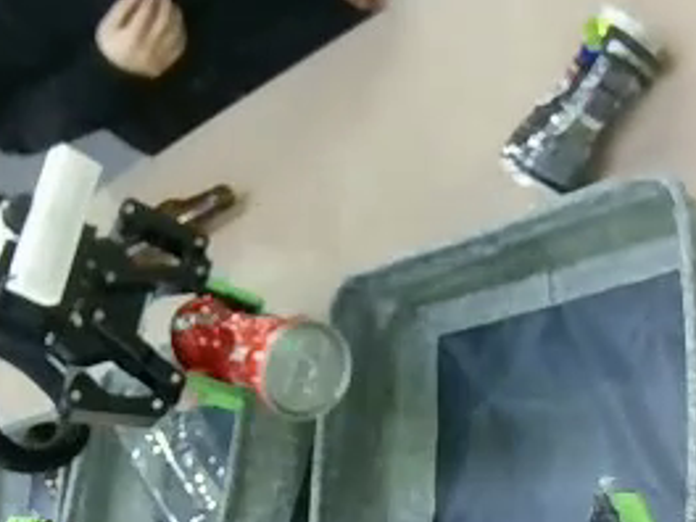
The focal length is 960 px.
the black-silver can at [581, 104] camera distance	62 cm.
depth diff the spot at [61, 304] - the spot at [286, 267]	-41 cm.
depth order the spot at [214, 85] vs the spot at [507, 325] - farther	The spot at [214, 85].
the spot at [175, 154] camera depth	113 cm.
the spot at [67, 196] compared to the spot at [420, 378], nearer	The spot at [67, 196].
